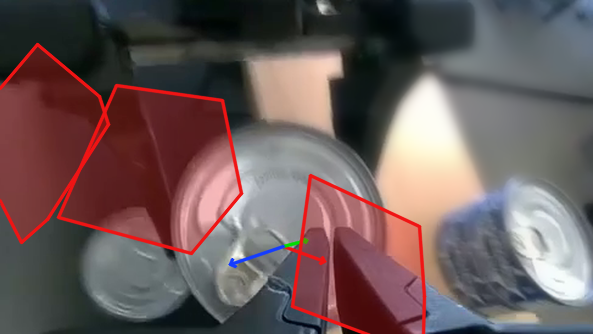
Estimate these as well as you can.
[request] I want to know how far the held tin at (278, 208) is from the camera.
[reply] It's about 15.7 centimeters away.
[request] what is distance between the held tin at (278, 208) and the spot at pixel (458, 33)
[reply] 10.7 centimeters
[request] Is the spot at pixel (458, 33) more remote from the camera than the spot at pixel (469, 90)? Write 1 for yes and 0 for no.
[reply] 0
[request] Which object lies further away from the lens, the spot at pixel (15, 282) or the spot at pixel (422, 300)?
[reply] I think the spot at pixel (15, 282).
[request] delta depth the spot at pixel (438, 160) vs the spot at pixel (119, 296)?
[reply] It's 4.8 centimeters farther away.
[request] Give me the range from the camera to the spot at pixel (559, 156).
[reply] Roughly 235.7 centimeters from the viewpoint.
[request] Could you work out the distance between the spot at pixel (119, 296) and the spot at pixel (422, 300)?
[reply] Estimated: 28.4 centimeters.
